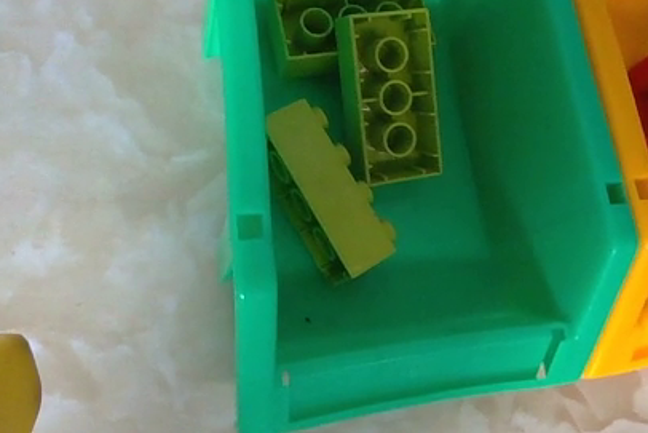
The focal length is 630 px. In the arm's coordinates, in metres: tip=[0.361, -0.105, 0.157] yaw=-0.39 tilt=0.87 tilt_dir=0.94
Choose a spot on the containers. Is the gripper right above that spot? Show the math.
Containers: at (522, 120)
Spot straight below the gripper: (257, 381)
Offset right in the image: about 0.094 m
Offset up in the image: about 0.093 m
Image right, in the arm's axes = (cos(yaw), sin(yaw)) = (cos(-0.39), sin(-0.39)) = (0.925, -0.380)
Image up, in the arm's axes = (-sin(yaw), cos(yaw)) = (0.380, 0.925)
Move = offset right * image right + offset up * image up = 0.094 * (0.925, -0.380) + 0.093 * (0.380, 0.925) = (0.122, 0.050) m
New position = tip + move = (0.361, -0.105) + (0.122, 0.050) = (0.483, -0.055) m
Length of the move = sqrt(0.122^2 + 0.050^2) = 0.132 m
Lined up (within 0.02 m)? 0.132 >= 0.02, so no
